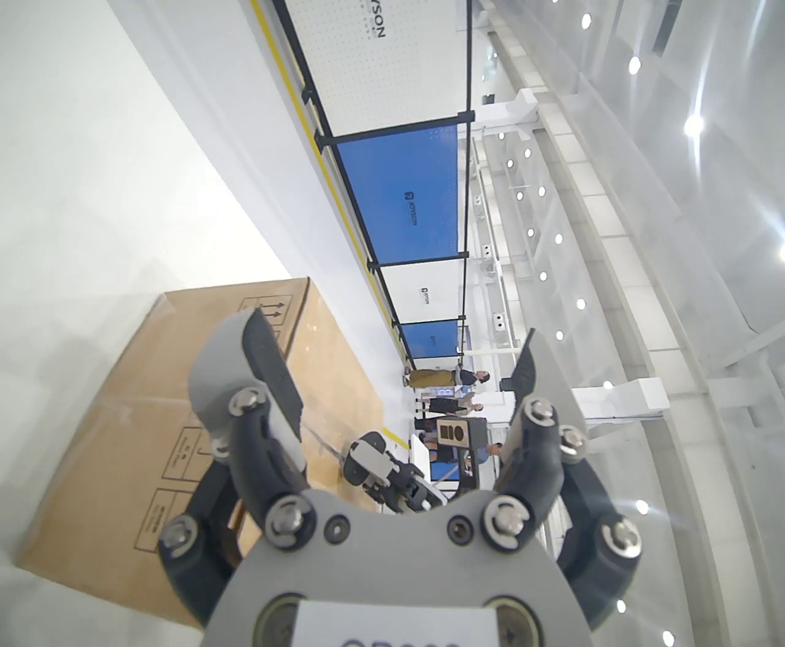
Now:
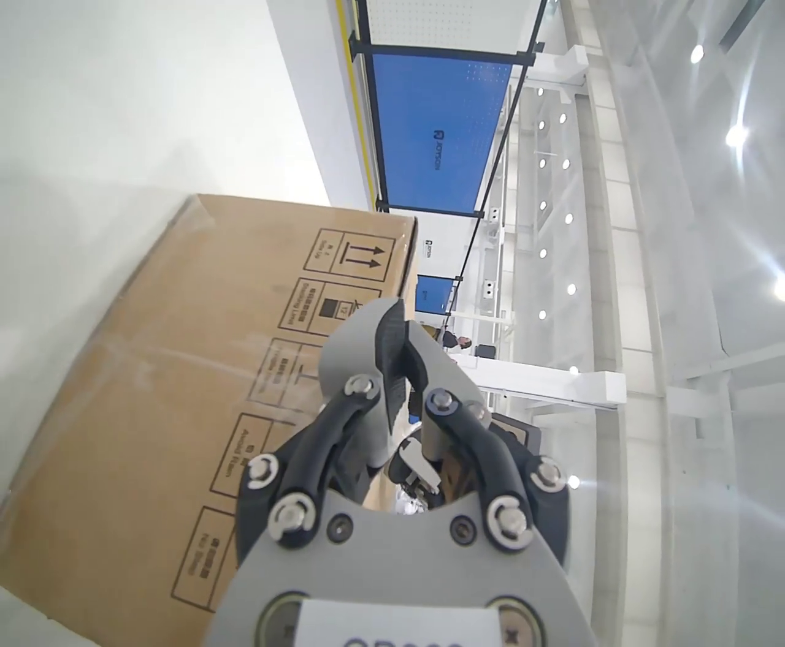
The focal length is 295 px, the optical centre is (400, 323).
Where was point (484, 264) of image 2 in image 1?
[489, 299]
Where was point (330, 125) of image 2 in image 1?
[311, 210]
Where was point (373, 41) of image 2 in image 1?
[334, 134]
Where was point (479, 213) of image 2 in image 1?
[464, 253]
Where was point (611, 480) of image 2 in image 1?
[680, 495]
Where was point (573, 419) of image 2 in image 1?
[622, 437]
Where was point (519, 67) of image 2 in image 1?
[463, 125]
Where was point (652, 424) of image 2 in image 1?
[704, 423]
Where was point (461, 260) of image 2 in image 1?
[459, 299]
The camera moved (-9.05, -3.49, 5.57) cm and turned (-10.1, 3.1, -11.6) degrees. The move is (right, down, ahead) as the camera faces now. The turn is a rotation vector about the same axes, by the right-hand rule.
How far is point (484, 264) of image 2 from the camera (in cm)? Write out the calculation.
In image 1: (489, 299)
Lens distortion: small
Without the rotation = (489, 299) rotated by (10.1, -3.1, 11.6) degrees = (482, 264)
Parallax in x = 482 - 484 = -2 px, too small to triangulate
Estimated depth ≈ 903.7 cm
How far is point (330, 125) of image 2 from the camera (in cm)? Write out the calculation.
In image 1: (311, 210)
Lens distortion: small
Without the rotation = (311, 210) rotated by (10.1, -3.1, 11.6) degrees = (317, 123)
Parallax in x = 317 - 330 = -13 px
Pixels from centre = 317 - 400 = -83 px
Depth = (focal length · move right - pixels from centre · move ahead) / parallax = (295 · (-9.05) - (-83) · 5.57) / (-13) = (-2669.75 - (-462.31)) / (-13) = -2207.44 / (-13) = 169.8 cm
